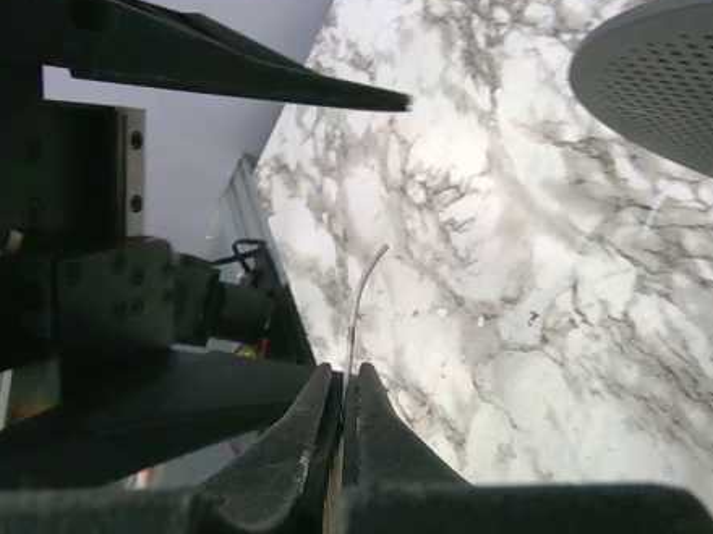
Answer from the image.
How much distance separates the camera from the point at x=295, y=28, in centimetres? About 81.0 centimetres.
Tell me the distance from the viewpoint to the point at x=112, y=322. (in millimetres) About 193 millimetres.
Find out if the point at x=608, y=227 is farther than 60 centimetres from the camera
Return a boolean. False
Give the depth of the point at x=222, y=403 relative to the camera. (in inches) About 6.8 inches.
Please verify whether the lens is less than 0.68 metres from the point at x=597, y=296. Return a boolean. True
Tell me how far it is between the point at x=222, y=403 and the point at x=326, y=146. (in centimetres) About 53.3 centimetres.
